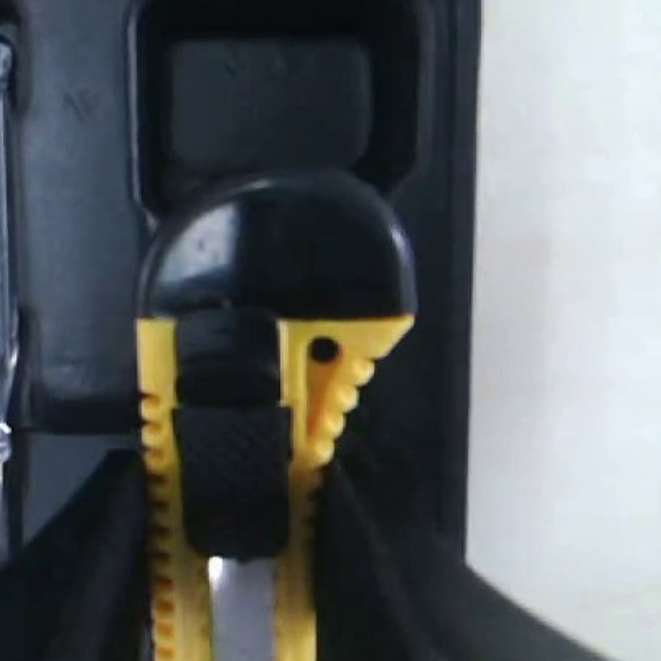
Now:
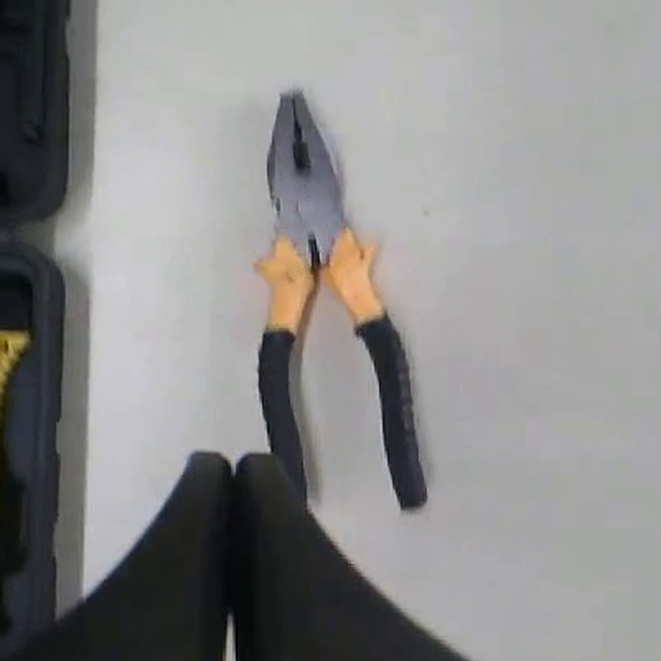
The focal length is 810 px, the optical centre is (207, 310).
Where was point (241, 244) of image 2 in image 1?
out of view
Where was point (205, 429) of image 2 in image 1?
out of view
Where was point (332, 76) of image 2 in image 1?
out of view
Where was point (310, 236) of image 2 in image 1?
out of view
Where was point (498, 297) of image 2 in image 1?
out of view
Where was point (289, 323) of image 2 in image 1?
out of view
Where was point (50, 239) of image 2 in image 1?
out of view
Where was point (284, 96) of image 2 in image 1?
out of view
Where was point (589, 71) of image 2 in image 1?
out of view
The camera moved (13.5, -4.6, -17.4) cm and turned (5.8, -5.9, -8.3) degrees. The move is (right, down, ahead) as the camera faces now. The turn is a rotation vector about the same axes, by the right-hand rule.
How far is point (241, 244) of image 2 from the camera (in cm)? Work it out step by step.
In image 1: out of view, so can't triangulate
Estimated depth ≈ 31.4 cm
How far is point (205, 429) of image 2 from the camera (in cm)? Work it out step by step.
In image 1: out of view, so can't triangulate
Estimated depth ≈ 31.7 cm
